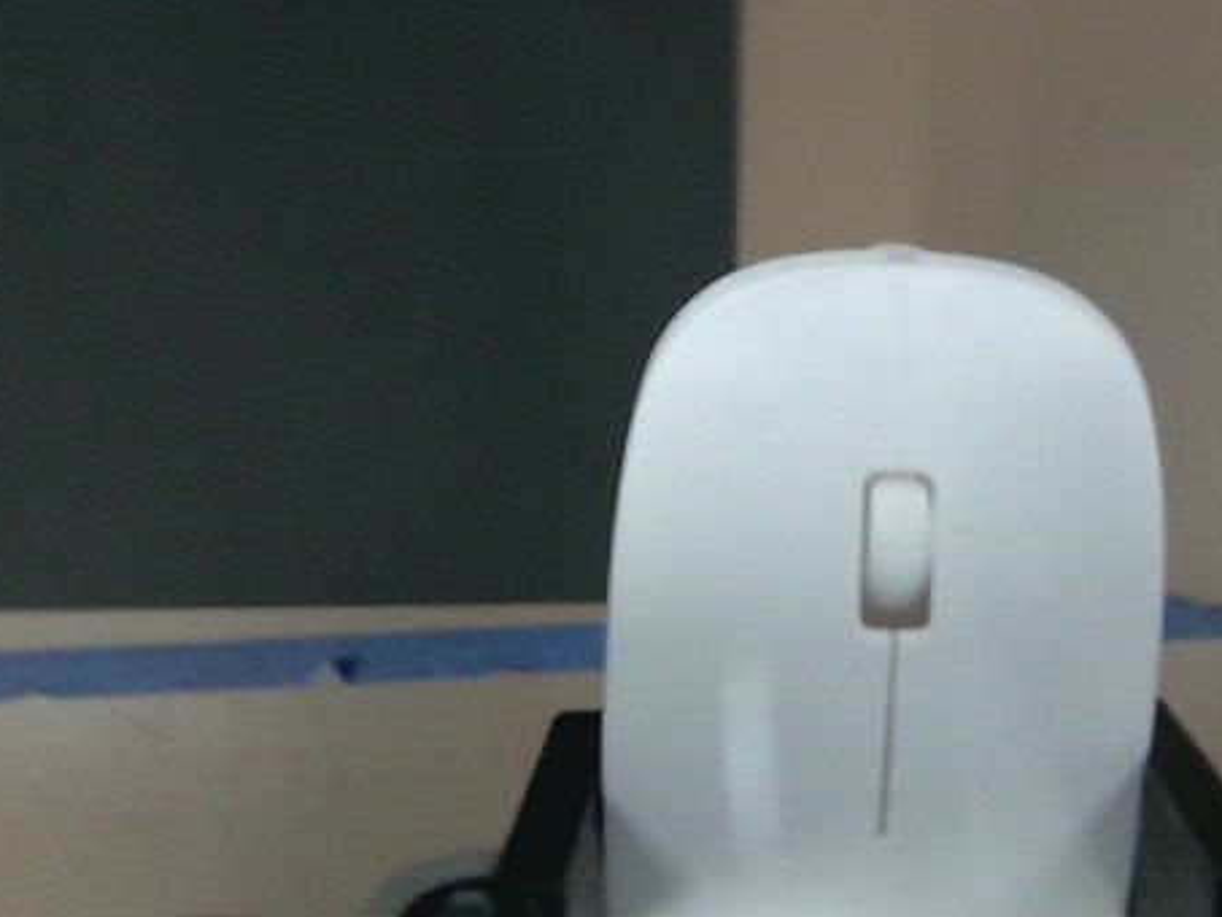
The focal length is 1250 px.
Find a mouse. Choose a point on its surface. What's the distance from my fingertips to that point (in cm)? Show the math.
Where the fingertips would meet: at (855, 767), depth ≈ 16.0 cm
Mouse: at (886, 565), depth ≈ 13.2 cm
Forward = object depth - fingertip depth = 13.2 - 16.0 = -2.8 cm
Right of the fingertips ≈ 0.1 cm
Down from the fingertips ≈ -3.1 cm
Straight-line distance = sqrt(forward^2 + right^2 + down^2) = sqrt((-2.8)^2 + 0.1^2 + (-3.1)^2) = 4.2 cm
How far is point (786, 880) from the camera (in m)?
0.135
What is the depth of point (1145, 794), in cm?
13.6
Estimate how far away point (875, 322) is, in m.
0.132
